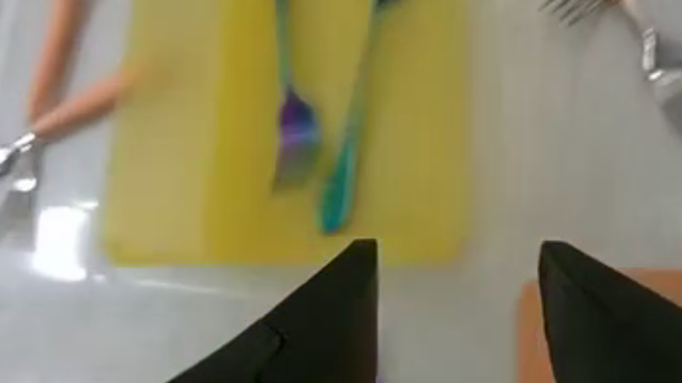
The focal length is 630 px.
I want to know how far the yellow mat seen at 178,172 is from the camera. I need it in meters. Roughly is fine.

Roughly 0.40 meters.

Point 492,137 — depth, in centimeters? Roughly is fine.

Roughly 32 centimeters from the viewpoint.

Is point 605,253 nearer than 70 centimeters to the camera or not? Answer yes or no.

Yes.

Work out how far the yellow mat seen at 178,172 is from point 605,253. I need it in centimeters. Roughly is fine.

It's about 26 centimeters.

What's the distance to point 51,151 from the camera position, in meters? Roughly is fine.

The depth is 0.46 meters.

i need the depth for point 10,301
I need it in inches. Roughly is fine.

It's about 18 inches away.

